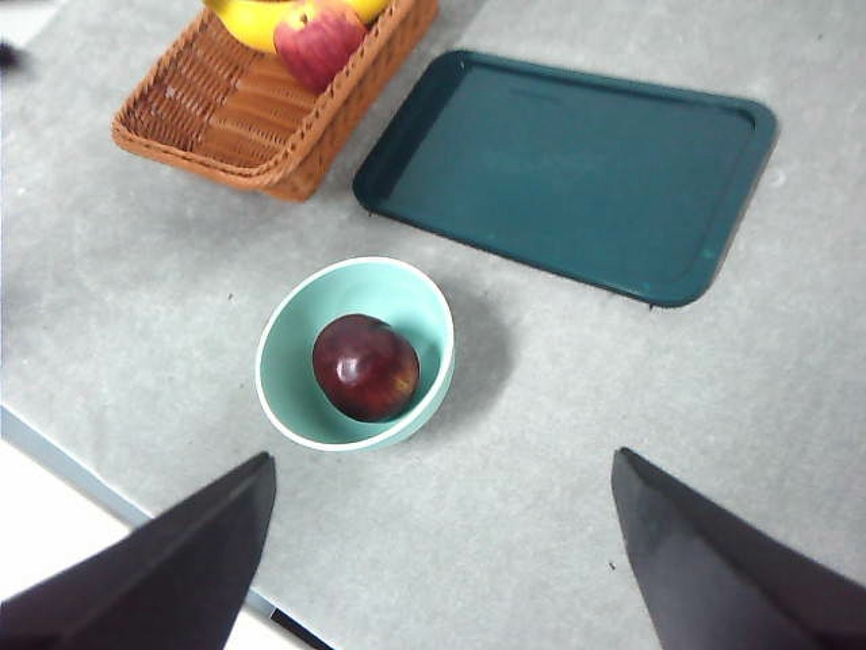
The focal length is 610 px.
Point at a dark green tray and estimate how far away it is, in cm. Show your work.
Location: (568, 168)
Endpoints: (402, 105), (743, 216)
Span in pixels = √((743 - 402)² + (216 - 105)²) = 359 px
Actual span ≈ 27.0 cm
Depth = focal length × actual span / span in pixels = 610 × 27.0 / 359 = 45.9 cm
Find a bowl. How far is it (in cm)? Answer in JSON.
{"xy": [291, 327], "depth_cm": 38.9}
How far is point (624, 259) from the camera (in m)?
0.383
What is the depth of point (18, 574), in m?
0.406
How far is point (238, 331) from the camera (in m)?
0.447
